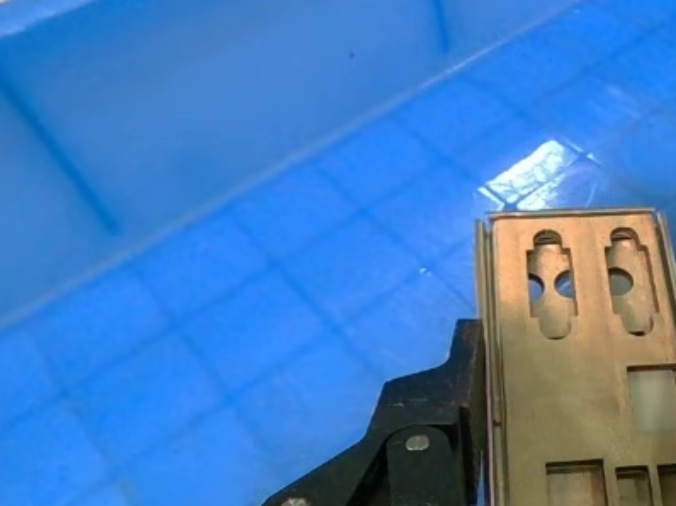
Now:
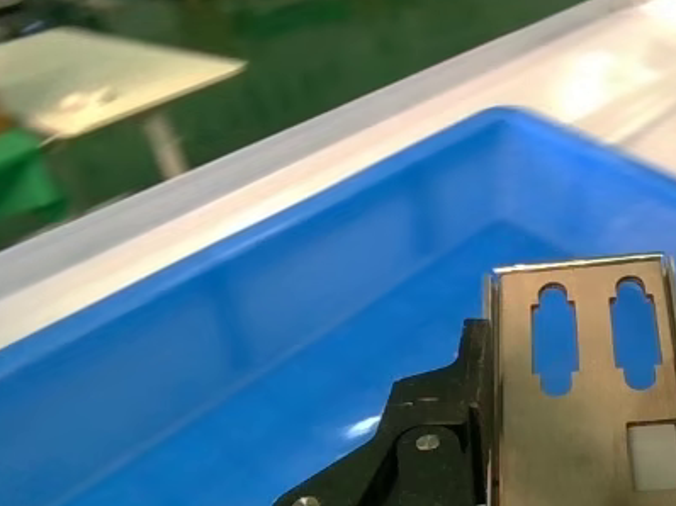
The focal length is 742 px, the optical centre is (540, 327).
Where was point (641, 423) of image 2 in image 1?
moved
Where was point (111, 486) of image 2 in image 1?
[287, 185]
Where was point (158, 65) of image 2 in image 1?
out of view
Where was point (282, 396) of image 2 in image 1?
[500, 89]
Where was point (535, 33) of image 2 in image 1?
out of view
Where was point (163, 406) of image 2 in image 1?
[349, 86]
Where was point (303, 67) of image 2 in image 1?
out of view
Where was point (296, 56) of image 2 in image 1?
out of view
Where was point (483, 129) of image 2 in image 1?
out of view
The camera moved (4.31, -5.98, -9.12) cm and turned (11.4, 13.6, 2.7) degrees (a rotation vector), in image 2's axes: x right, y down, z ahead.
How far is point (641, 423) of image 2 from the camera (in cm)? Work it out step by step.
Same point in image 1: it moved, so can't triangulate
Depth by eye ≈ 15.7 cm
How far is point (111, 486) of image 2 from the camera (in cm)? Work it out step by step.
Same point in image 1: (287, 185)
Lens distortion: small
Without the rotation = (287, 185) rotated by (-11.4, -13.6, -2.7) degrees = (71, 345)
Parallax in y = 345 − 486 = -141 px
Pixels from centre = 345 − 327 = 18 px
Depth = (focal length × move down − pixels from centre × move ahead) / parallax = (742 × (-5.98) − 18 × (-9.12)) / (-141) = (-4437.16 − (-164.16)) / (-141) = -4273 / (-141) = 30.3 cm
